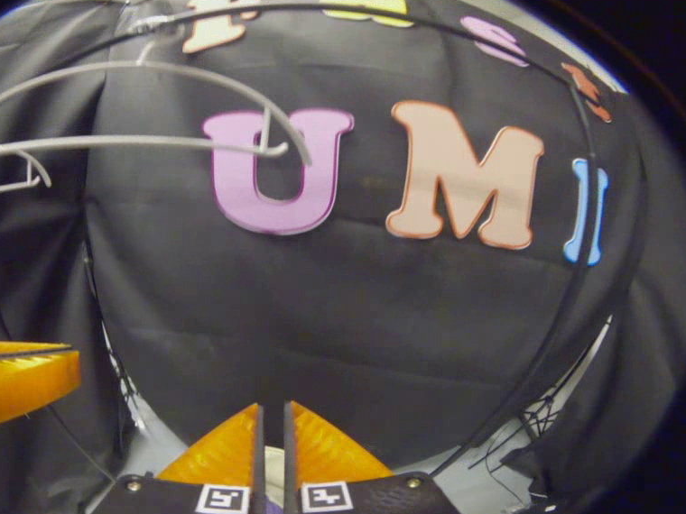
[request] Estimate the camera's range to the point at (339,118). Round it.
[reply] 0.50m
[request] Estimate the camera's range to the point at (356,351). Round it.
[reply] 0.61m
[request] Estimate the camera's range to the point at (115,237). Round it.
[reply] 0.55m
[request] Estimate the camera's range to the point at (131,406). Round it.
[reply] 0.76m
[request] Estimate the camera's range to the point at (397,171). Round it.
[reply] 0.52m
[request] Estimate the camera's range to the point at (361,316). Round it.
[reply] 0.60m
